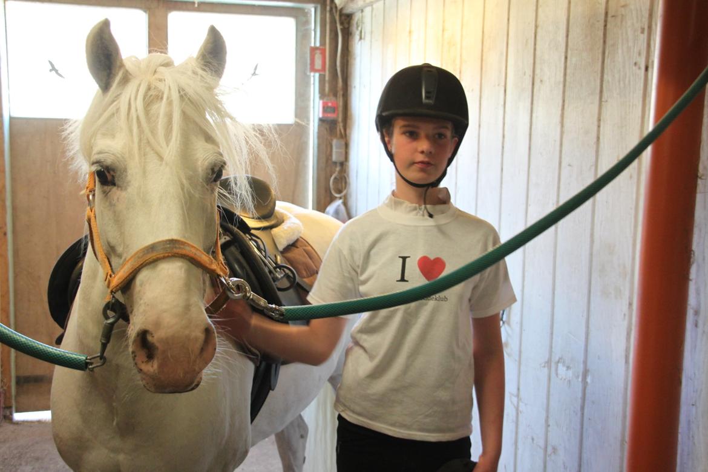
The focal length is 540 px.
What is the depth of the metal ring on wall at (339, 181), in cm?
340.8
